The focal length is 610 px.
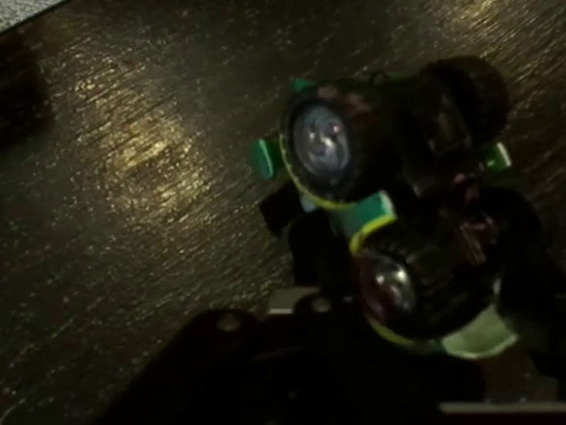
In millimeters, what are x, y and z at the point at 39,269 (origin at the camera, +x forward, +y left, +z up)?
(180, 70, -16)

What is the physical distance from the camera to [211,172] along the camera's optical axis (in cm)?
19.5

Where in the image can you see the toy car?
(405, 191)

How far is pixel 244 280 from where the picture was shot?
18.4 cm

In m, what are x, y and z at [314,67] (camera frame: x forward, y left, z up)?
(0.213, -0.011, 0.051)

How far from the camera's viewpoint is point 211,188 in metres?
0.193

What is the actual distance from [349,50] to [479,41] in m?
0.051

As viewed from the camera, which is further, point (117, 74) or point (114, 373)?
point (117, 74)

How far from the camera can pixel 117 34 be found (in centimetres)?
21.0

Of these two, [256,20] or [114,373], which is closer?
[114,373]

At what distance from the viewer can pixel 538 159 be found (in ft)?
0.684

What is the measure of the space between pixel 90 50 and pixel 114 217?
0.061 m

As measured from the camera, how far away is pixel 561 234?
0.199 m

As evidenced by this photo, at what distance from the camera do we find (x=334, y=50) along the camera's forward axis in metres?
0.216

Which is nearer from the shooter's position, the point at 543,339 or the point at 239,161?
the point at 543,339

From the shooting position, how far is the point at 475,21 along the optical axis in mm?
227

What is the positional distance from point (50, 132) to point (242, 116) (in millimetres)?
60

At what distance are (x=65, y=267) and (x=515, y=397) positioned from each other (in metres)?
0.138
